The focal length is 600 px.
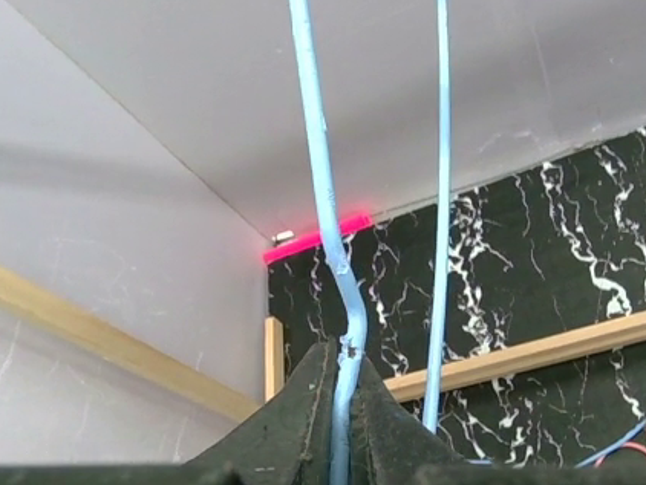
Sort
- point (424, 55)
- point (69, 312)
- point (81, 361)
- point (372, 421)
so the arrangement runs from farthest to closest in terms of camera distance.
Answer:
1. point (424, 55)
2. point (81, 361)
3. point (69, 312)
4. point (372, 421)

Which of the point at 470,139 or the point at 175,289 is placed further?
the point at 470,139

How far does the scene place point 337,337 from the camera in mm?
705

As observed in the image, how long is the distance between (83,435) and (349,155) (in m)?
0.416

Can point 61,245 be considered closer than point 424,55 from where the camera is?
Yes

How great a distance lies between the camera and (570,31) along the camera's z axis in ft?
1.912

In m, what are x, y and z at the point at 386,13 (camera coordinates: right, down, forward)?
(0.060, -0.214, 0.574)

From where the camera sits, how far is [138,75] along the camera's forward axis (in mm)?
624

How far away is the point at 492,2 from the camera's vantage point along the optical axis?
1.846 ft

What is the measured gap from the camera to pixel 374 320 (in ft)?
2.269

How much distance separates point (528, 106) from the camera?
653 mm

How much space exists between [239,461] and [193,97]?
61.1 cm

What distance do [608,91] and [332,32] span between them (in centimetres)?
29.9

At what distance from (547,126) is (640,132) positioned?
0.326 ft

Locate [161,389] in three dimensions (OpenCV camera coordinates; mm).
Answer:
(-153, 140, 567)

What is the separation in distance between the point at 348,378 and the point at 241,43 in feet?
1.753

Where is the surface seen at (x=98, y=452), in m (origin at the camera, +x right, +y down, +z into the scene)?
(-0.182, 0.170, 0.482)

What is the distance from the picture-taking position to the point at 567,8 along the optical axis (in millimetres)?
565

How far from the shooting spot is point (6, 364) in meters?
0.432

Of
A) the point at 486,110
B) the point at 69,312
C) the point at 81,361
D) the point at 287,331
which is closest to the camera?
the point at 69,312

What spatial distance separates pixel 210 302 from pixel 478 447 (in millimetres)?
329

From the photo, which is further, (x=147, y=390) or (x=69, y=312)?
(x=147, y=390)

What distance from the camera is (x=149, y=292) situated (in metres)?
0.596
